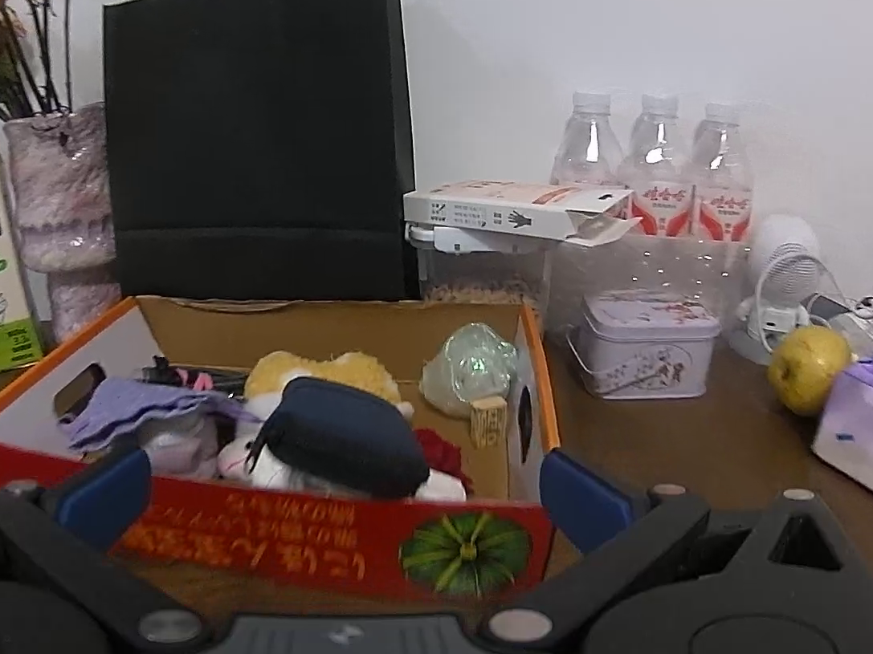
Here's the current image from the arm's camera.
### Hey, how wide's the black pouch near 335,432? I need it in centimeters. Just the number.
6.5

### Estimate the camera's range to the black pouch near 335,432. I need it in centimeters. Just the number.
23.2

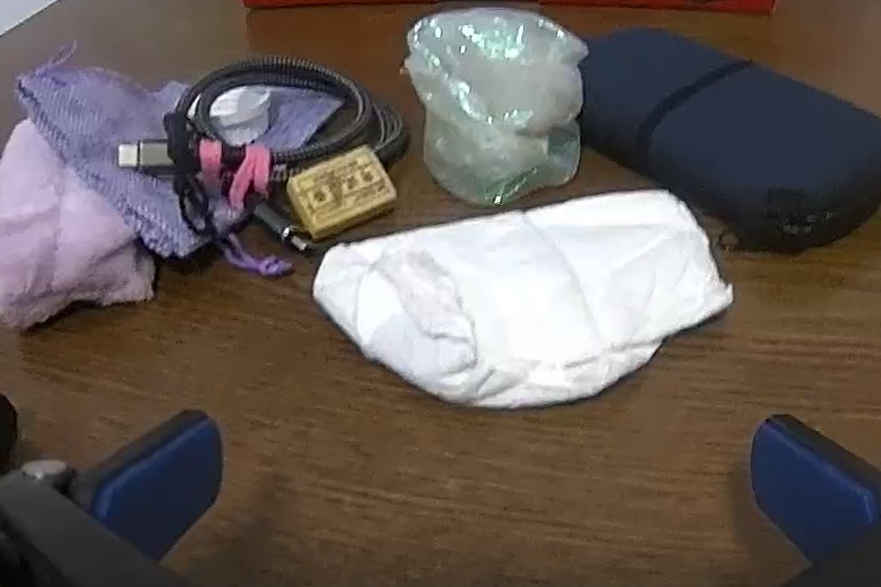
### Hey, how wide's the small wooden block? I need it in centimeters. Just the number.
3.3

### Estimate the camera's range to the navy case. I need it in centimeters. Just the number.
24.1

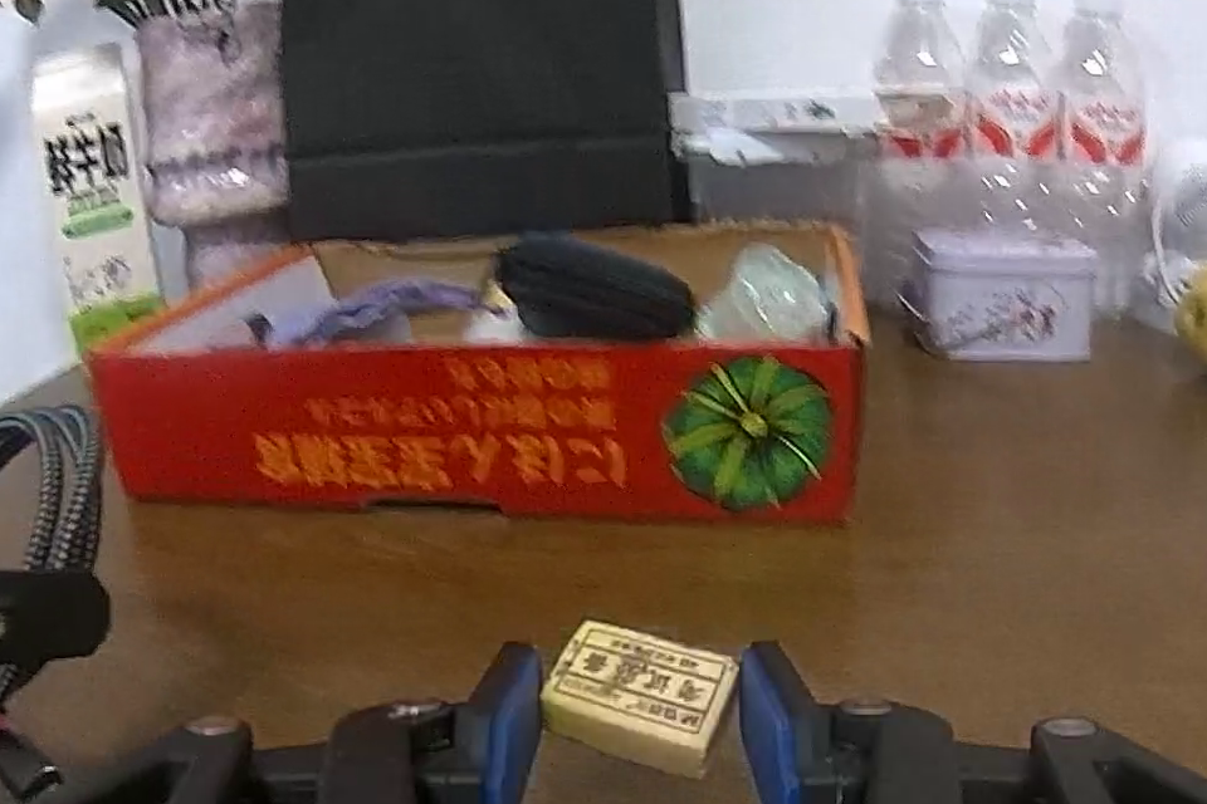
### Estimate the camera's range to the black pouch near 565,284. I need it in centimeters. Just the number.
30.8

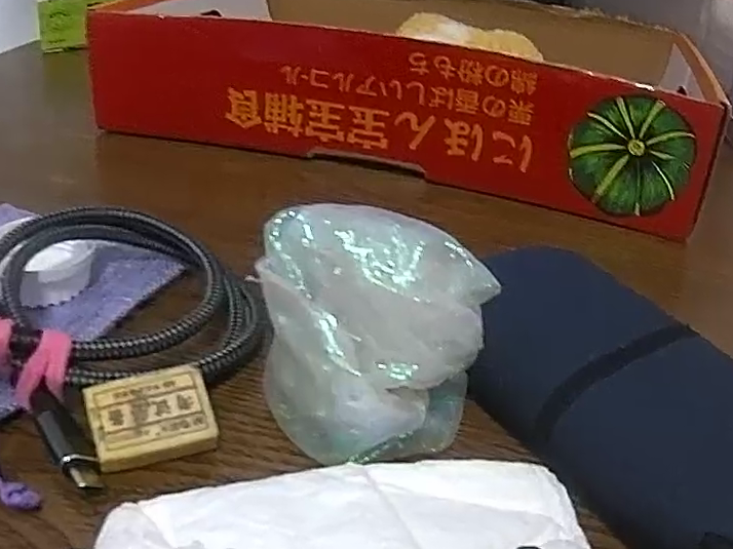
### Estimate the camera's range to the navy case. I need it in centimeters. Just the number.
16.1

